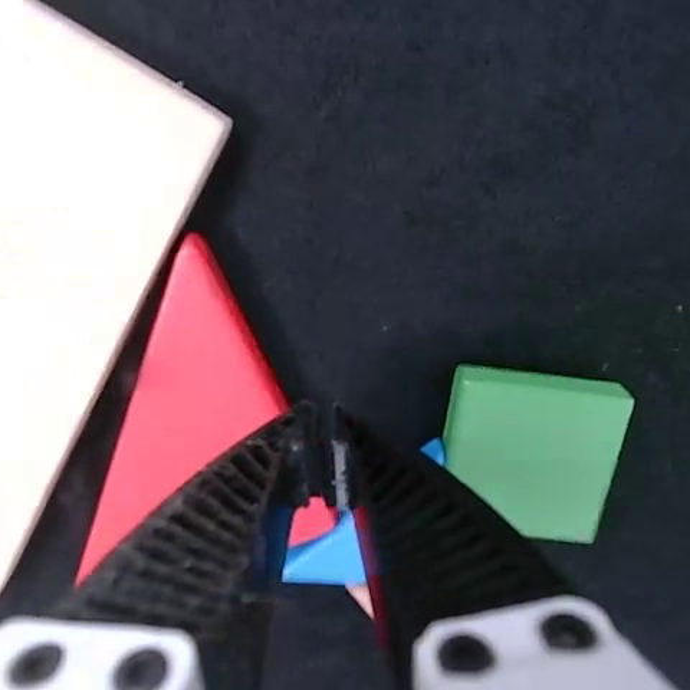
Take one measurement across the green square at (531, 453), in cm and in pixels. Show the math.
True size ≈ 3.7 cm
Edges: (443, 441), (615, 466)
Size in pixels = √((615 - 443)² + (466 - 441)²) = 174 px
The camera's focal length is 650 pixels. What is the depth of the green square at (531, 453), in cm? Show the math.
Distance = focal length · true size / size in pixels = 650 · 3.7 / 174 = 13.8 cm
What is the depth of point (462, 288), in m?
0.135
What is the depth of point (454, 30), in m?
0.119
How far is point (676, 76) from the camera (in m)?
0.123
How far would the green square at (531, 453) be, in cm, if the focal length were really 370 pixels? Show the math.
Distance = focal length · true size / size in pixels = 370 · 3.7 / 174 = 7.9 cm
